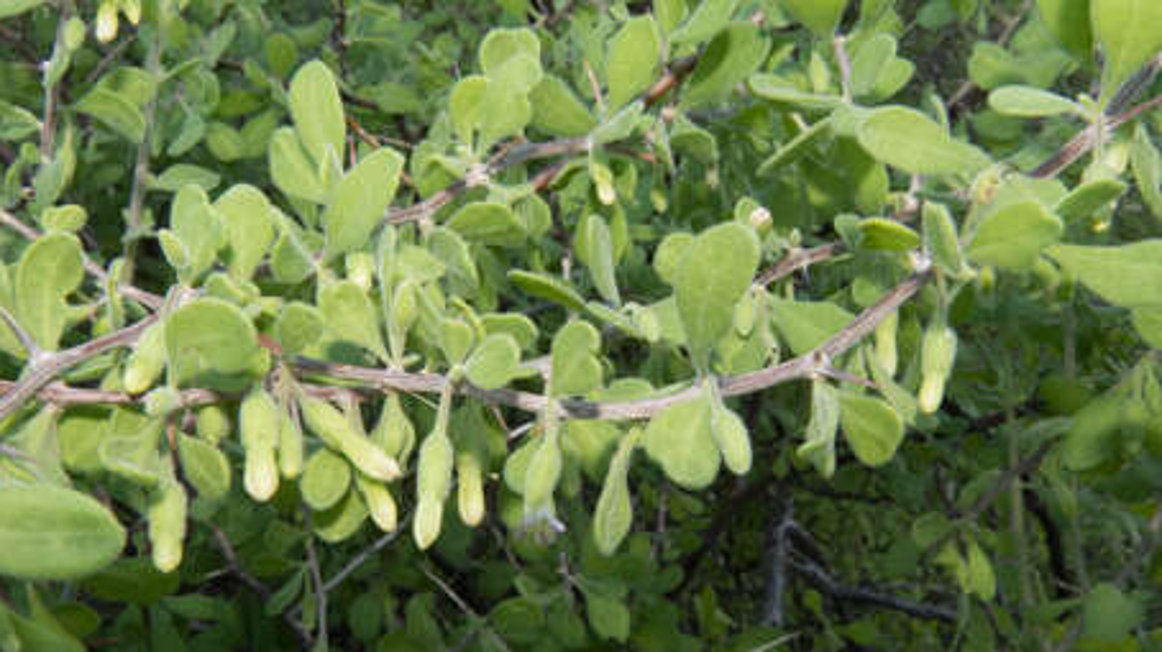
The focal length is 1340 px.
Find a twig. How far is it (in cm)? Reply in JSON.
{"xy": [638, 407], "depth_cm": 19.1}
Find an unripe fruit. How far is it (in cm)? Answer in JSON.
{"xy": [259, 443], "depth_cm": 17.7}
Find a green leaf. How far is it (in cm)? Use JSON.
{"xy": [1140, 3], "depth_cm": 17.3}
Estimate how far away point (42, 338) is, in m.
0.182
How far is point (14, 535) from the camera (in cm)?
14.3
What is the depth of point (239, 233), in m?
0.192
